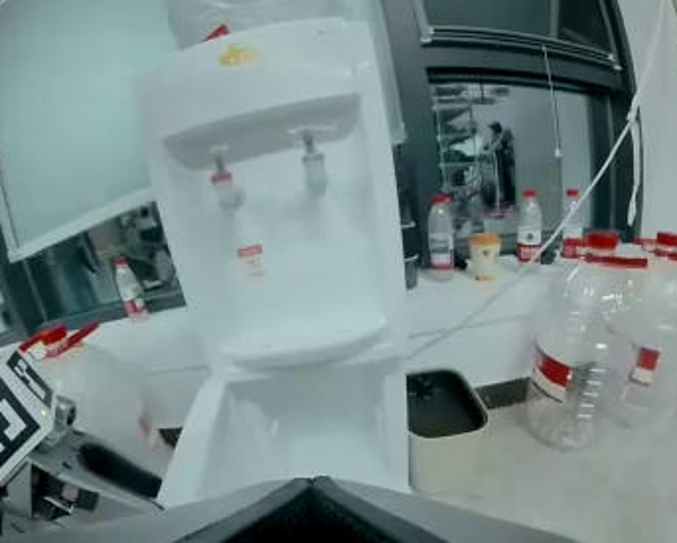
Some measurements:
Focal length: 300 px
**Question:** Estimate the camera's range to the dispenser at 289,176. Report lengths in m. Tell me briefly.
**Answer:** 0.378 m, roughly.

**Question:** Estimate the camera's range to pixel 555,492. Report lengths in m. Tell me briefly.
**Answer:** 0.458 m, roughly.

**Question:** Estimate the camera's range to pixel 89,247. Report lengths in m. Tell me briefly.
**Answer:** 1.011 m, roughly.

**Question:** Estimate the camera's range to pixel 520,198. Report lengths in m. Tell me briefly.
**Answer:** 1.103 m, roughly.

